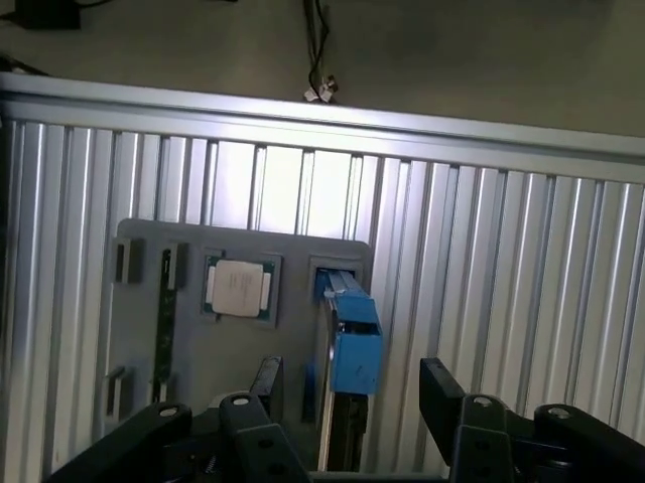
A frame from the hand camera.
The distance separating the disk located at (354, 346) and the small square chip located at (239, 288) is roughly 16 centimetres.
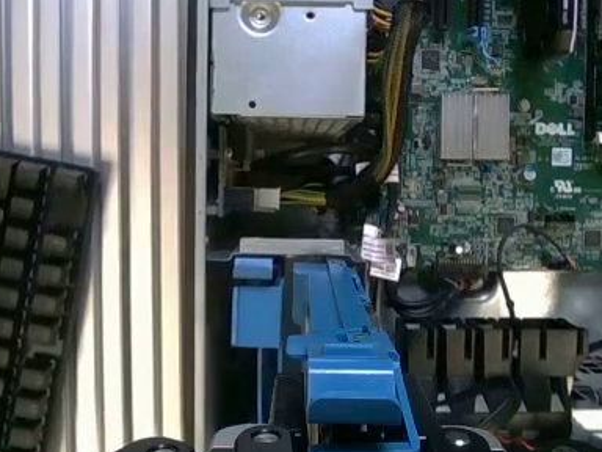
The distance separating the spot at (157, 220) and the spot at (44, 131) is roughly 10 centimetres.
